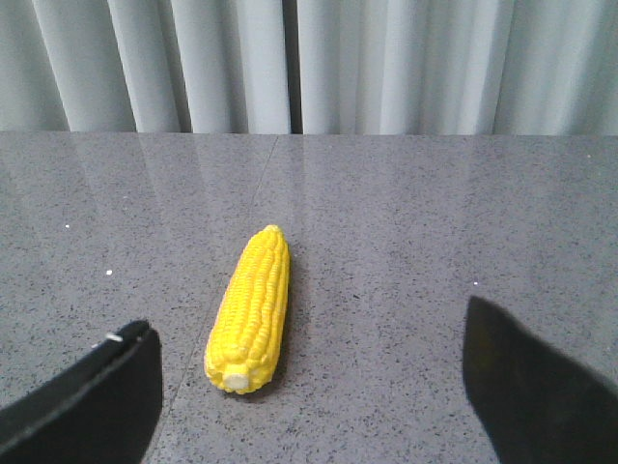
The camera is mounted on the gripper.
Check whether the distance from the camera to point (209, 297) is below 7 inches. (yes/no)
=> No.
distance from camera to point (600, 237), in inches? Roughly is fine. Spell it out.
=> Eighteen inches.
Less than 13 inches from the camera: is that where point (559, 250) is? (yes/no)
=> No.
